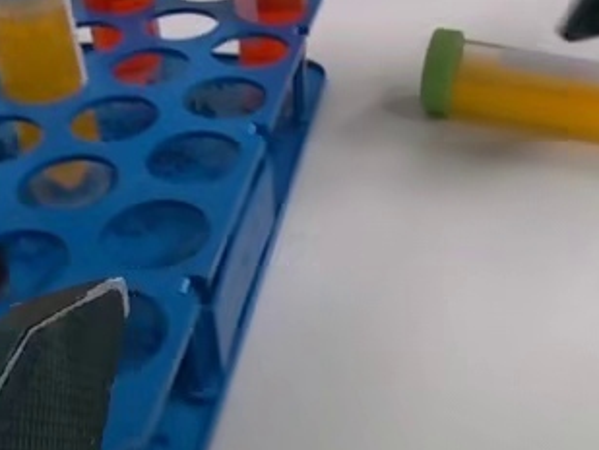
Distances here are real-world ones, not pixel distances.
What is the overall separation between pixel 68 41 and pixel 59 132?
0.033 m

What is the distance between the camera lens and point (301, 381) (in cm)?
21.9

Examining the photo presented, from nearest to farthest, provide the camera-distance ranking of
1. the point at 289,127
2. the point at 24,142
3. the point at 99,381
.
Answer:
the point at 99,381 < the point at 24,142 < the point at 289,127

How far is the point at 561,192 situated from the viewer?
0.938ft

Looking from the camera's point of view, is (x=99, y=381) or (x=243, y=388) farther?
(x=243, y=388)

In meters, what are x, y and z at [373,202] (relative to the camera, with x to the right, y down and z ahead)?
(0.028, -0.008, 0.284)

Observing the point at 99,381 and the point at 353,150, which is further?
the point at 353,150

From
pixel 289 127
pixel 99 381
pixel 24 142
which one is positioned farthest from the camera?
pixel 289 127

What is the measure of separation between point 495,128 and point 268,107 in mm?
116

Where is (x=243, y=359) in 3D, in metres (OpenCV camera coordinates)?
(-0.016, 0.039, 0.225)

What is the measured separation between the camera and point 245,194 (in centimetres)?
22.1

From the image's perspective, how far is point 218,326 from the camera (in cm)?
20.1

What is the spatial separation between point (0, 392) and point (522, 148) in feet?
0.896

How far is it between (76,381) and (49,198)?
148 mm

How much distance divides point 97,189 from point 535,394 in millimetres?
138

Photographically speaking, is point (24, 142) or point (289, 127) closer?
point (24, 142)

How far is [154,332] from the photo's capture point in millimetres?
183

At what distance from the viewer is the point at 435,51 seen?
0.311 m

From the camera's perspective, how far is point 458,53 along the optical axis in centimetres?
31.3

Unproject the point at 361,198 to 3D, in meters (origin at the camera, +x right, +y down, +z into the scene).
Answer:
(0.024, -0.010, 0.286)

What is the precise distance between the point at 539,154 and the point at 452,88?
0.044m

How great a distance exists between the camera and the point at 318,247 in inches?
10.43

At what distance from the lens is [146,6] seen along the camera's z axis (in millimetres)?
317
